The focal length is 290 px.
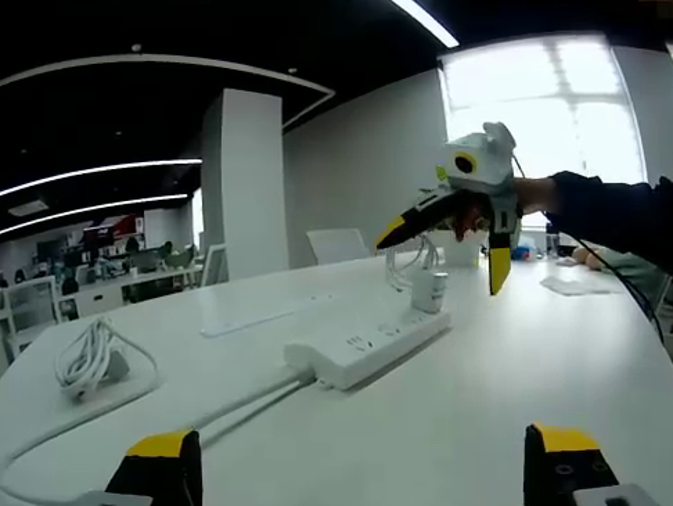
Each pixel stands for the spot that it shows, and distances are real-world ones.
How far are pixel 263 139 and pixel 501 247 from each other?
9.543 ft

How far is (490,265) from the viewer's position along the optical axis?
262mm

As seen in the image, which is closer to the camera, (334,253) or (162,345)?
(162,345)

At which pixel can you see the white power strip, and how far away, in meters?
[363, 344], 0.270 meters

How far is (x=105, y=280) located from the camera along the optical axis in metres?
2.111

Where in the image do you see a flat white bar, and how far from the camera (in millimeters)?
(261, 316), 499 millimeters

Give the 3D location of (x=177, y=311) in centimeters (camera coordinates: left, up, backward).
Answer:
(36.8, -12.1, -59.5)

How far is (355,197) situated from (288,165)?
135.0 centimetres

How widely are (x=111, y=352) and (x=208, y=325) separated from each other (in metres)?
0.215

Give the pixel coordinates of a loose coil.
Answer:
(87,358)

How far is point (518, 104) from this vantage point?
185.5cm

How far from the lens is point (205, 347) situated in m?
0.358

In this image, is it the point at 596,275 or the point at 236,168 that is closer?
the point at 596,275

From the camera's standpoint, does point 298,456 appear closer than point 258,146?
Yes

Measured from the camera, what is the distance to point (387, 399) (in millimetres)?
210

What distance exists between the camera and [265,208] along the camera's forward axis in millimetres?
2830

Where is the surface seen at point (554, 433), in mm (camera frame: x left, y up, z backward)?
(-79, -62, -68)

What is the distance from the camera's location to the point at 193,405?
0.694 ft

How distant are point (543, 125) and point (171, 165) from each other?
18.366 feet

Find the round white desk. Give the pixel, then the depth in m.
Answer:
(454, 462), 0.127 m

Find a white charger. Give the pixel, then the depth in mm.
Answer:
(427, 291), 349 mm

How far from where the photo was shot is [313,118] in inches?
141.36
